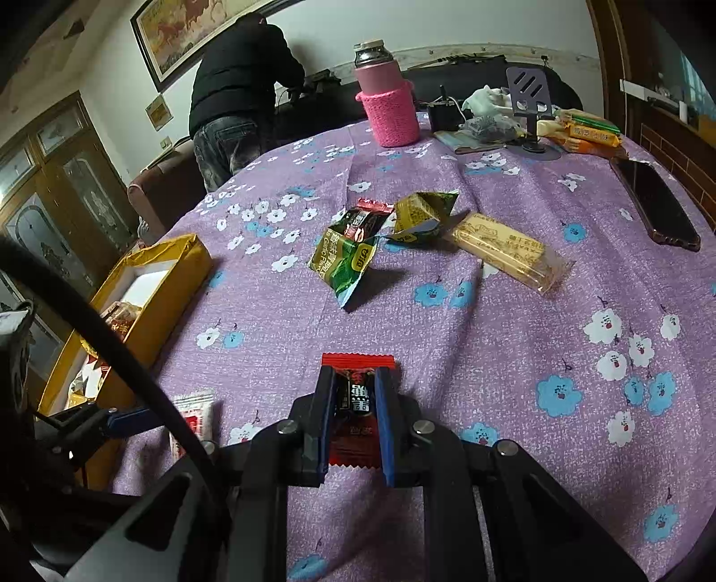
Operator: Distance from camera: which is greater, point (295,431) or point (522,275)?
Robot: Point (522,275).
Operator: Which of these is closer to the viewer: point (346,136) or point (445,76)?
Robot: Point (346,136).
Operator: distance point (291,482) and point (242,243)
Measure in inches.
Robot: 11.4 inches.
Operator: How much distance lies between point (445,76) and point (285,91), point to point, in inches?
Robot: 37.4 inches.
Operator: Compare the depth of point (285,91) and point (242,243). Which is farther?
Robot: Point (285,91).
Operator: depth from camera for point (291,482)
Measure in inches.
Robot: 2.6 inches.
